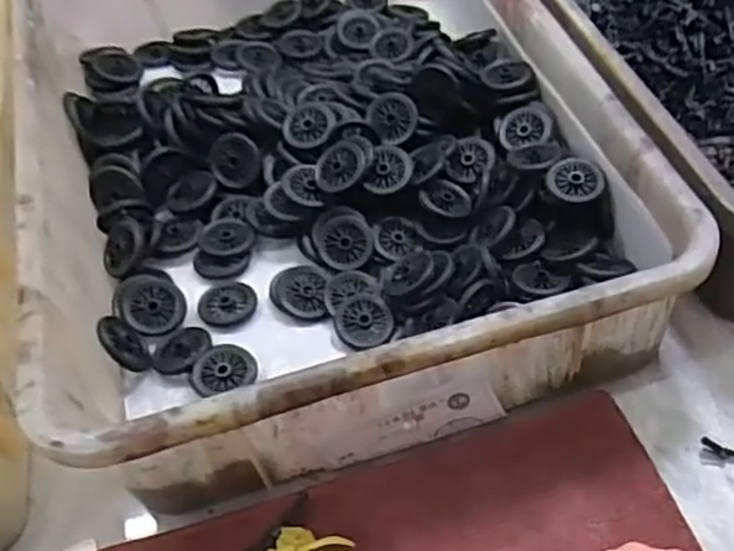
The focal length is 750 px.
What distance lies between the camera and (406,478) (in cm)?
41.4

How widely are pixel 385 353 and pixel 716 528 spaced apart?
204mm

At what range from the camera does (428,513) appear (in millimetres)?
398

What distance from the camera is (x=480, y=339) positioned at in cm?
37.0

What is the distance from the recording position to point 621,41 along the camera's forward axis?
609 millimetres

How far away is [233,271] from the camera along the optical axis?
0.559m

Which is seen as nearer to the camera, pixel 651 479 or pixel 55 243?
pixel 651 479

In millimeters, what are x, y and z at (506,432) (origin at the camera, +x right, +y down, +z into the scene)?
(84, 93, 428)

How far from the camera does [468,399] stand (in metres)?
0.411

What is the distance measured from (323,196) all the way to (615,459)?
266mm

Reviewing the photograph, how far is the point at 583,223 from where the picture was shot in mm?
501

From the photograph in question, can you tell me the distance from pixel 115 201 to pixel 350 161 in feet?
0.555

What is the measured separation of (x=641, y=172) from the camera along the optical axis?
0.445m

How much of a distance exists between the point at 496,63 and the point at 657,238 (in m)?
0.211

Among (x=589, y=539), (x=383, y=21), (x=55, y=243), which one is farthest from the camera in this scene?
(x=383, y=21)

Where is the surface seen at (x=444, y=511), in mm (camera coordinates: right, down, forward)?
(44, 130, 397)

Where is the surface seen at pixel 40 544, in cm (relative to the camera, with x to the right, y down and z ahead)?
(-17.5, 15.2, 43.3)

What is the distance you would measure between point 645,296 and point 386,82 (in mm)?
293

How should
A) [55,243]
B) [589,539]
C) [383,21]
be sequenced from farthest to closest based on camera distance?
1. [383,21]
2. [55,243]
3. [589,539]

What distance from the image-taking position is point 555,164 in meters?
0.498

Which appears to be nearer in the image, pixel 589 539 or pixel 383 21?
pixel 589 539

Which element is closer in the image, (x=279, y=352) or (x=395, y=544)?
(x=395, y=544)

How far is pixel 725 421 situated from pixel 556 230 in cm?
16.8
